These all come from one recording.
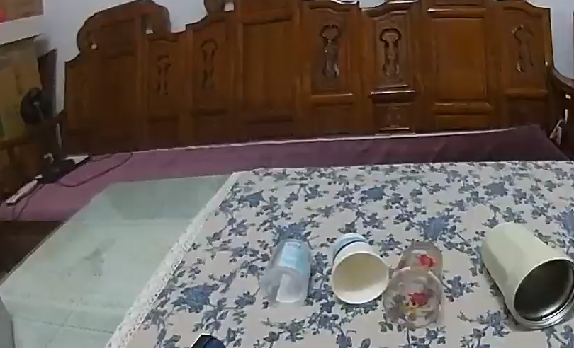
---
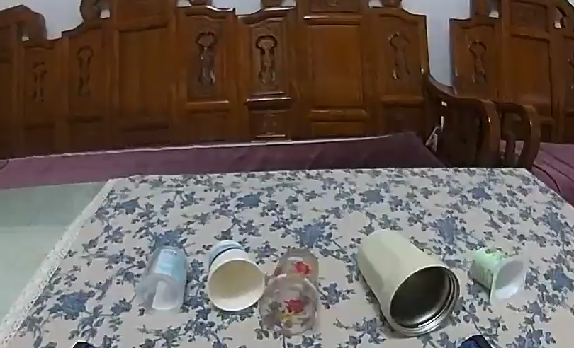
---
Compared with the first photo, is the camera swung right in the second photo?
Yes.
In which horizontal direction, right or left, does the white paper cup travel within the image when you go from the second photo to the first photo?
Right.
